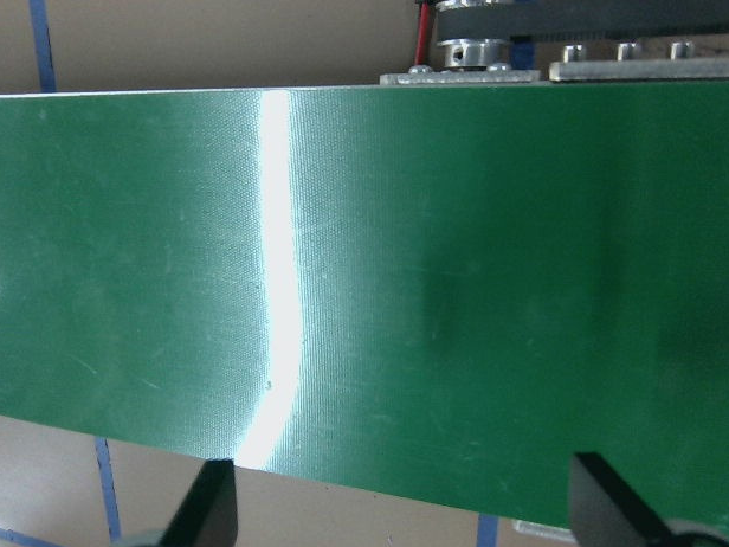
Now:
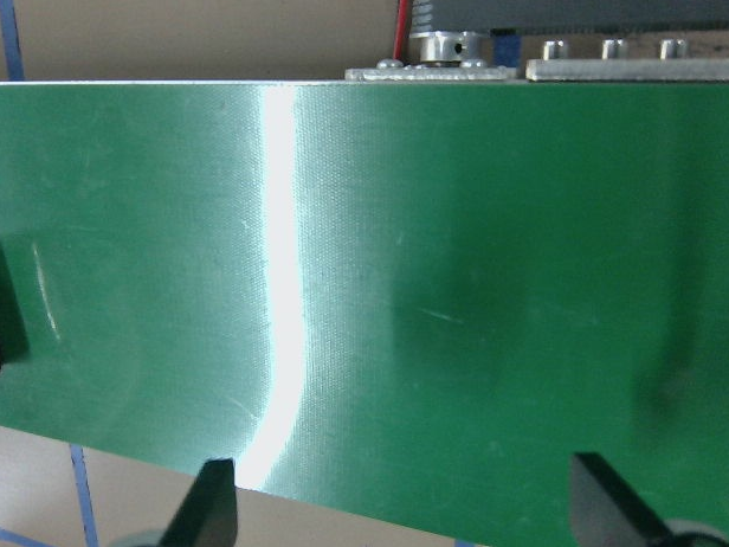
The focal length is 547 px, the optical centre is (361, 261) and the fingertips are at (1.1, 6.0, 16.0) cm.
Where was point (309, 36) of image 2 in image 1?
[334, 46]
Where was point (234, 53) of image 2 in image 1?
[262, 64]
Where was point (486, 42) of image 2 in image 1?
[506, 48]
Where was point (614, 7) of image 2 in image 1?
[627, 14]
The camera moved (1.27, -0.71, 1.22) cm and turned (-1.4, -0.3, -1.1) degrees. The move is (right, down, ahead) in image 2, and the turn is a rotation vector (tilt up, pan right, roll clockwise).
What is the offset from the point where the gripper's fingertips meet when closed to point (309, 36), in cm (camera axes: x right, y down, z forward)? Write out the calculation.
Same point in image 1: (334, 46)
Lens distortion: small
Corrected for the turn = (334, 46) rotated by (1.4, 0.3, 1.1) degrees = (341, 30)
Disparity in x = 341 - 309 = 32 px
Pixels from centre = 341 - 361 = -20 px
Depth = (focal length * move right - pixels from centre * move ahead) / disparity = (547 * 1.27 - (-20) * 1.22) / 32 = (694.69 - (-24.4)) / 32 = 719.09 / 32 = 22.5 cm
Right of the camera = (x - centre x) * depth / focal length = (309 - 361) * 22.5 / 547 = -2.1 cm
Down from the camera = (y - centre y) * depth / focal length = (36 - 261) * 22.5 / 547 = -9.3 cm
Offset = (right, down, depth) - fingertips = (-2.1, -9.3, 22.5) - (1.1, 6.0, 16.0) = (-3.2, -15.3, 6.5) cm
Between the fingers? no
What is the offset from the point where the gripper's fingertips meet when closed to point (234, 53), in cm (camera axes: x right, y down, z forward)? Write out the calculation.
Same point in image 1: (262, 64)
Lens distortion: small
Corrected for the turn = (262, 64) rotated by (1.4, 0.3, 1.1) degrees = (268, 47)
Disparity in x = 268 - 234 = 34 px
Pixels from centre = 268 - 361 = -93 px
Depth = (focal length * move right - pixels from centre * move ahead) / disparity = (547 * 1.27 - (-93) * 1.22) / 34 = (694.69 - (-113.46)) / 34 = 808.15 / 34 = 23.8 cm
Right of the camera = (x - centre x) * depth / focal length = (234 - 361) * 23.8 / 547 = -5.5 cm
Down from the camera = (y - centre y) * depth / focal length = (53 - 261) * 23.8 / 547 = -9.1 cm
Offset = (right, down, depth) - fingertips = (-5.5, -9.1, 23.8) - (1.1, 6.0, 16.0) = (-6.6, -15.1, 7.8) cm
Between the fingers? no
